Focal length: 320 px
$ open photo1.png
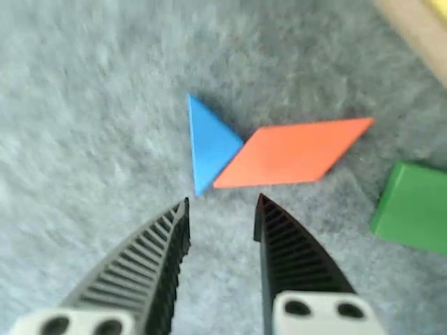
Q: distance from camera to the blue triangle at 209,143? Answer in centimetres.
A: 14.3 centimeters
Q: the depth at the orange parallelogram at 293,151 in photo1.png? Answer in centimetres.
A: 13.7 centimeters
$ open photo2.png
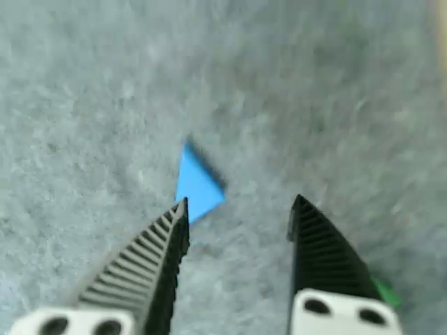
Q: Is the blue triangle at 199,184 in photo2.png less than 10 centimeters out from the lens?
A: no
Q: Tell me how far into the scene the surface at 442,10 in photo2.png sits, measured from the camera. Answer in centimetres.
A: 13.5 centimeters
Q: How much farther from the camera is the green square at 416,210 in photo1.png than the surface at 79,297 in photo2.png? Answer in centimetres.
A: 5.9 centimeters
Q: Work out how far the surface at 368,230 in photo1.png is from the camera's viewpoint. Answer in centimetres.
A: 15.4 centimeters
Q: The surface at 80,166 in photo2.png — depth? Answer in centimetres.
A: 15.7 centimeters
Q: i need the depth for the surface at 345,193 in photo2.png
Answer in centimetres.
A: 16.3 centimeters
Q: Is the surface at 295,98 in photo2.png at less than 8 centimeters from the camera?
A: no
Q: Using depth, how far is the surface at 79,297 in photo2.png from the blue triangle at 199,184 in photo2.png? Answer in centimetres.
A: 8.4 centimeters
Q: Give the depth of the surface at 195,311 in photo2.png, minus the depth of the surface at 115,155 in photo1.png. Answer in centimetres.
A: 2.5 centimeters
